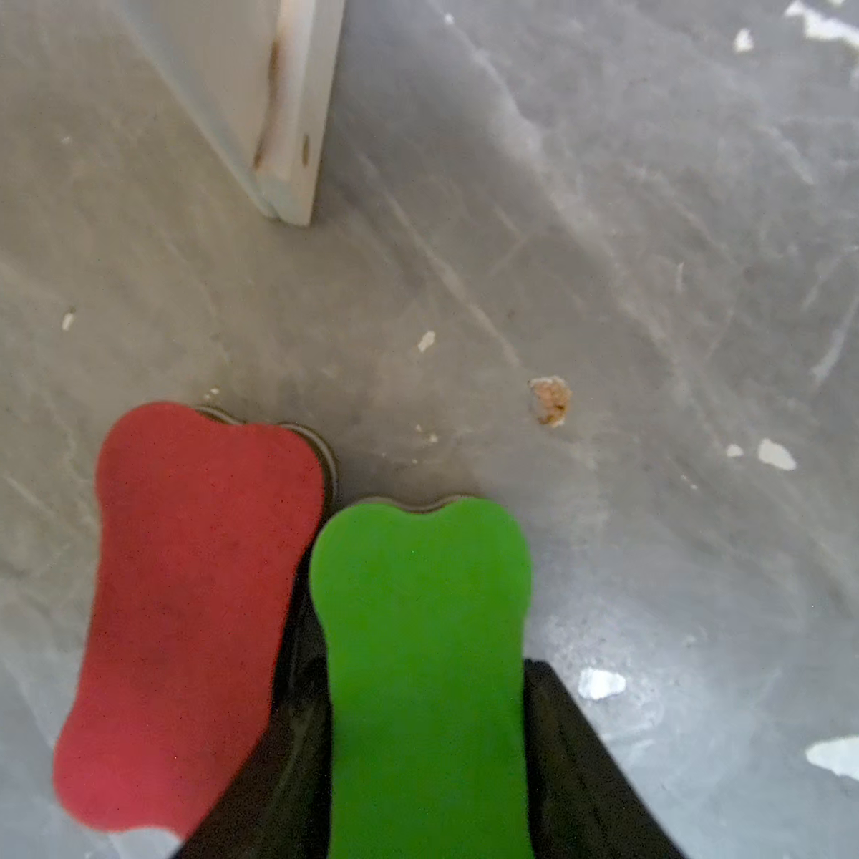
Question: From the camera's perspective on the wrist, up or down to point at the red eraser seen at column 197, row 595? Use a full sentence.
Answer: To point right at the red eraser seen at column 197, row 595, the image-frame shift for the gripper is up.

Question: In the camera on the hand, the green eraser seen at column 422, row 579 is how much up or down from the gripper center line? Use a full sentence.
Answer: For the arm to point straight at the green eraser seen at column 422, row 579, its up/down shift in the gripper's own frame is 2.6 centimeters up.

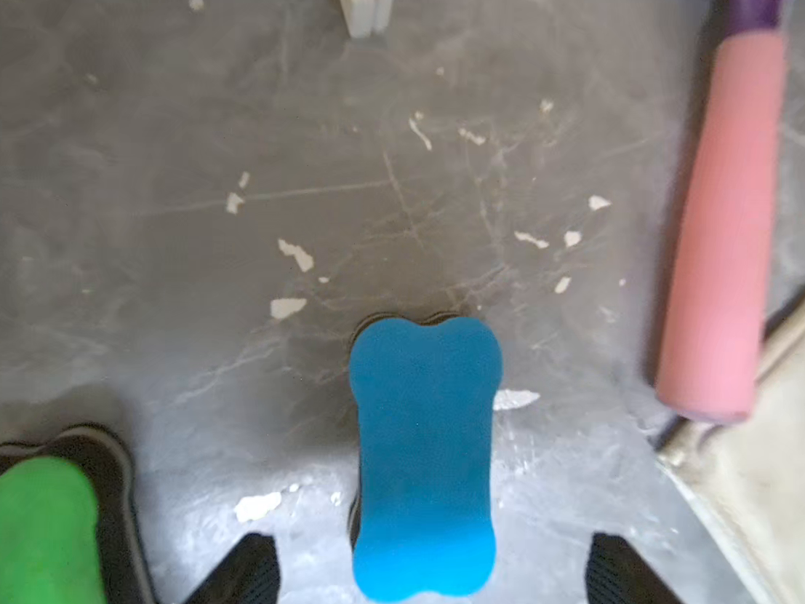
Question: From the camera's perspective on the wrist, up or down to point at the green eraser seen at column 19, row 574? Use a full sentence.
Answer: To point right at the green eraser seen at column 19, row 574, the image-frame shift for the gripper is down.

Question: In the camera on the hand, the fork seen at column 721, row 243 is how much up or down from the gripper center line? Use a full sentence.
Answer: For the arm to point straight at the fork seen at column 721, row 243, its up/down shift in the gripper's own frame is 3.5 centimeters up.

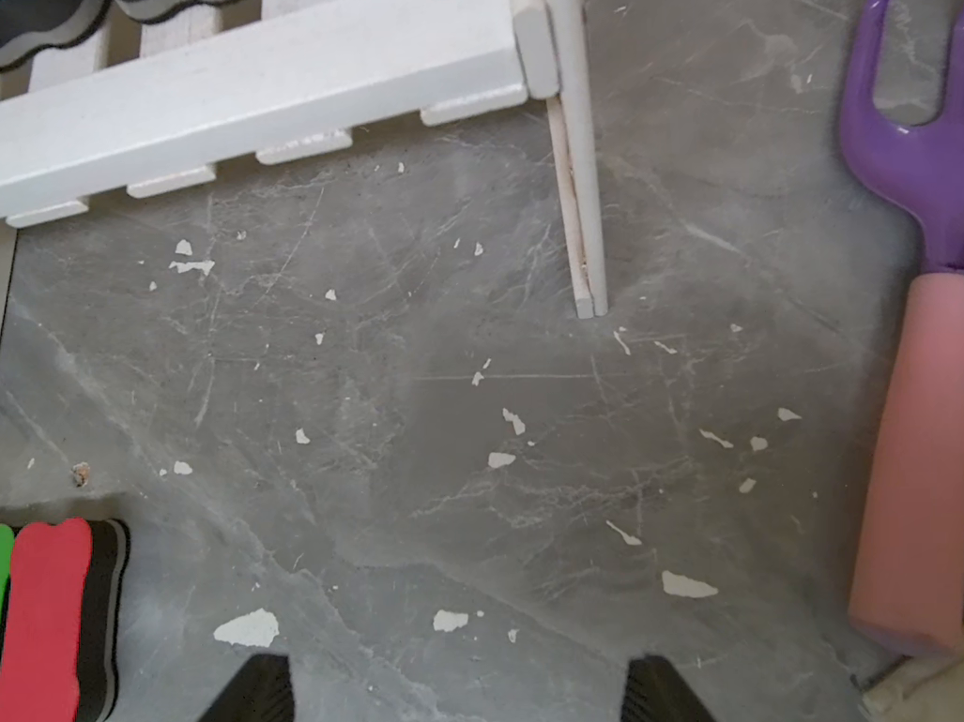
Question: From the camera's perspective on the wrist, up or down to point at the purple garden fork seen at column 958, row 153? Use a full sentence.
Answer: To point right at the purple garden fork seen at column 958, row 153, the image-frame shift for the gripper is up.

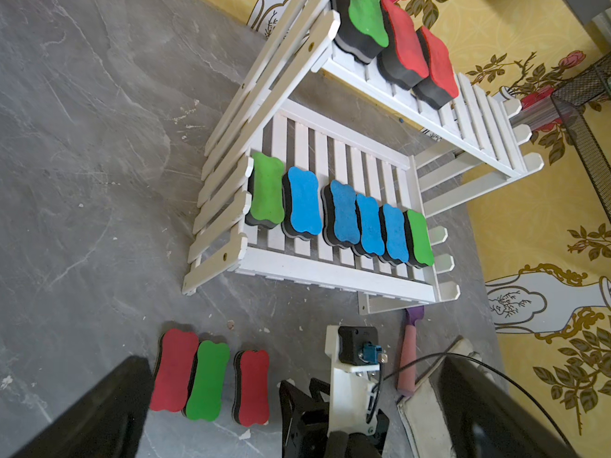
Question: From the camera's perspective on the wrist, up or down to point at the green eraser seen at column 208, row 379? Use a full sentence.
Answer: To point right at the green eraser seen at column 208, row 379, the image-frame shift for the gripper is down.

